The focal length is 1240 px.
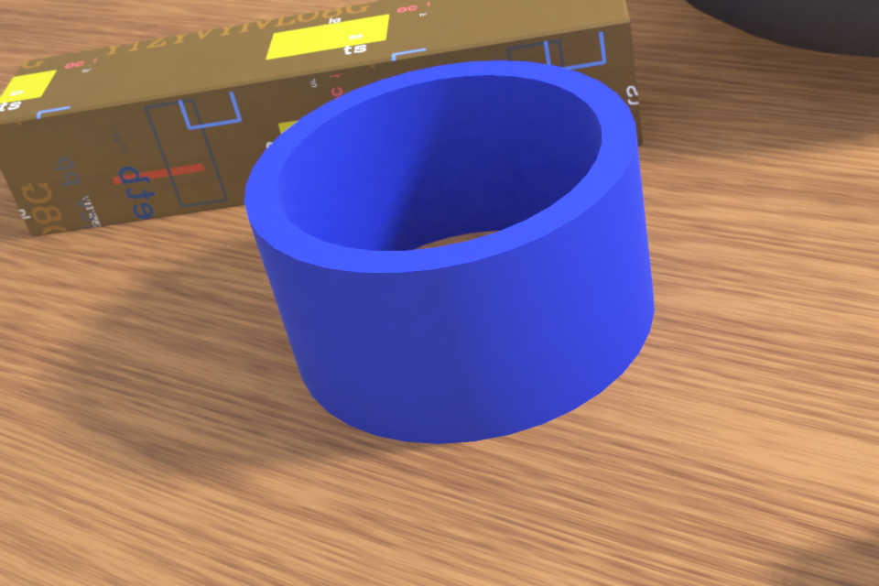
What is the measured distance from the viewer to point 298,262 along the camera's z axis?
261 millimetres

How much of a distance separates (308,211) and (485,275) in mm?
74

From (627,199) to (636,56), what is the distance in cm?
15.4

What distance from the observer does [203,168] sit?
0.37 metres

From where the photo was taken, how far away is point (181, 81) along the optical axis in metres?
0.36

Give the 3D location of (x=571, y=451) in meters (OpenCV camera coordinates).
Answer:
(0.029, 0.034, 0.268)

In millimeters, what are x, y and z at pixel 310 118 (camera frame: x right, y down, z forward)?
(-32, -44, 312)

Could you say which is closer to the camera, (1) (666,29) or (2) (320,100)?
(2) (320,100)

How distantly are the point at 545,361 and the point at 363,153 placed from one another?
8.5cm

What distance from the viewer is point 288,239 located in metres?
0.27

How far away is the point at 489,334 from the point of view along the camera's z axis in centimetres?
25.9

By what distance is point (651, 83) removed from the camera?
393 mm

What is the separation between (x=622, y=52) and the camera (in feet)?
1.13

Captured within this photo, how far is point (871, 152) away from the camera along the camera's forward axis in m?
0.34

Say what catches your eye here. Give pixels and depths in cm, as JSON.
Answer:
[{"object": "box", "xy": [249, 90], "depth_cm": 35.5}]

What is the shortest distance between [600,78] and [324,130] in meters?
0.09

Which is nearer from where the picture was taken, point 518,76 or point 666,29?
point 518,76
